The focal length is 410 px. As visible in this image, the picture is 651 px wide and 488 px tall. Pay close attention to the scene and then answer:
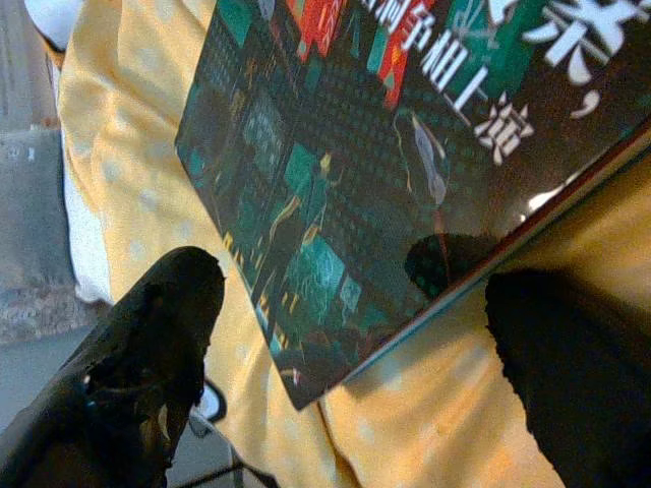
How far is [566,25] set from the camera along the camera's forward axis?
61 mm

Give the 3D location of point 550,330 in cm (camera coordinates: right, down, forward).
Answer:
(4.2, 1.7, 7.5)

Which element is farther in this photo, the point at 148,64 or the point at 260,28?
the point at 148,64

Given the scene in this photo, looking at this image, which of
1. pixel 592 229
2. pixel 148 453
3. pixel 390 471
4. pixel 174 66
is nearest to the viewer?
pixel 148 453

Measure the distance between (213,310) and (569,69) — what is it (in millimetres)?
81

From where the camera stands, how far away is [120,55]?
20.0 centimetres

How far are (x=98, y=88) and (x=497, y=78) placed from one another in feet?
0.663

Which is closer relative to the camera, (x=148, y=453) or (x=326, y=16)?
(x=148, y=453)

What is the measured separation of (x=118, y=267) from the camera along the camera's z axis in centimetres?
21.4

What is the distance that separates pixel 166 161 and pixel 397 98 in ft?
0.472

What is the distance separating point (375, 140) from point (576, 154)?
4.4 cm

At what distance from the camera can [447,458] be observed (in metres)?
0.116

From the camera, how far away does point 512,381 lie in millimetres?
85

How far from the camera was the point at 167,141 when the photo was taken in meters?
0.201

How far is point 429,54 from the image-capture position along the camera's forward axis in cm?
8.1

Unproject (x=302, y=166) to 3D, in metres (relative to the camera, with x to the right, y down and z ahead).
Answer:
(-0.006, -0.021, 0.123)

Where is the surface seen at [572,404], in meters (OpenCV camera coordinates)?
(0.041, 0.028, 0.068)

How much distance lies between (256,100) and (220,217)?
0.187ft

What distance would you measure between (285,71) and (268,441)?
15.4 centimetres

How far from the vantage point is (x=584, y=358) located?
68 millimetres

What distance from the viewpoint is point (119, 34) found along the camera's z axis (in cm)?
19.8

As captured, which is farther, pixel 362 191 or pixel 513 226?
pixel 362 191

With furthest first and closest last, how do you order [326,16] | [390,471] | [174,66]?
1. [174,66]
2. [390,471]
3. [326,16]
